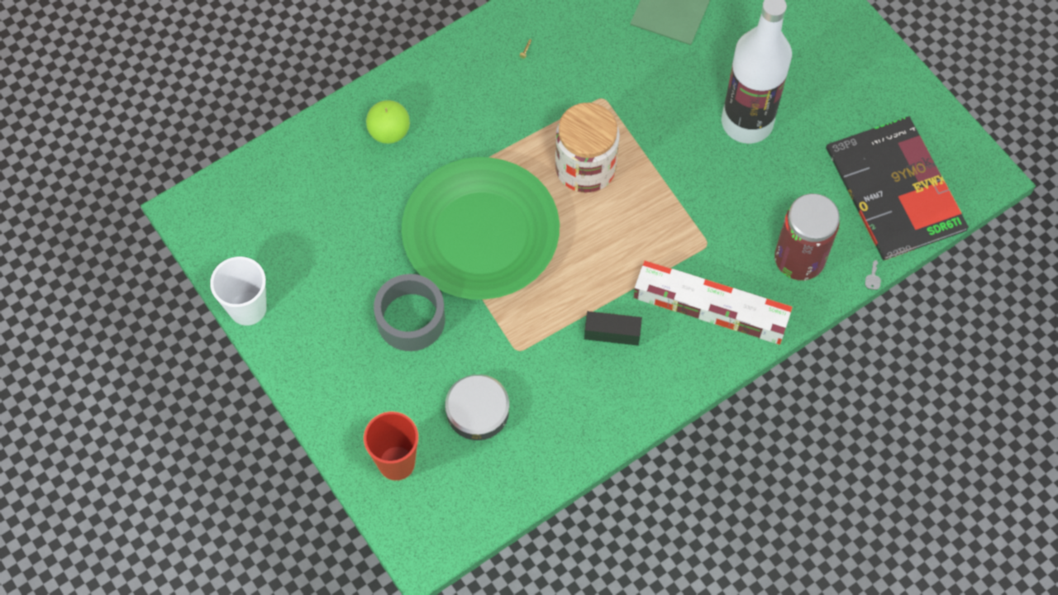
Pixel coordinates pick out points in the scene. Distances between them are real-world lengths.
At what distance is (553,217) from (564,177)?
0.062 m

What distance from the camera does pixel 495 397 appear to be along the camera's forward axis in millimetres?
2312

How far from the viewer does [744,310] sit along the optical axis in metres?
2.359

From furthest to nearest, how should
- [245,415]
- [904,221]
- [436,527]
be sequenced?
[245,415]
[904,221]
[436,527]

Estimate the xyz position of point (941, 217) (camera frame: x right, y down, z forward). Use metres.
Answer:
(0.581, -0.112, 2.445)

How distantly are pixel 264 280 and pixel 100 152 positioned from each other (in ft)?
4.242

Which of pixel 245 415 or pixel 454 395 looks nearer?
pixel 454 395

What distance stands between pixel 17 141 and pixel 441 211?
1.387 metres

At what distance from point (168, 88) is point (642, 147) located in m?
1.387

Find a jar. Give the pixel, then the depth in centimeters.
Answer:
(807, 236), 229.4 centimeters

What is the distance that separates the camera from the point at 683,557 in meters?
3.148

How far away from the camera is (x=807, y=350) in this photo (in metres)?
3.309

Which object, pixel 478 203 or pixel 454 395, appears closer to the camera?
pixel 454 395

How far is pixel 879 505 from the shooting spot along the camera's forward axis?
3187 mm

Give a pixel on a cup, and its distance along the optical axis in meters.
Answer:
[240, 289], 2.397 meters

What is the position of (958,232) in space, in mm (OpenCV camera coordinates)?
(605, -91, 2447)

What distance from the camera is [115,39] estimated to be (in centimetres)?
358.5

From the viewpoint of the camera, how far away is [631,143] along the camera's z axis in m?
2.504

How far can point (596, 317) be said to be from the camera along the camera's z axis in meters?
2.356
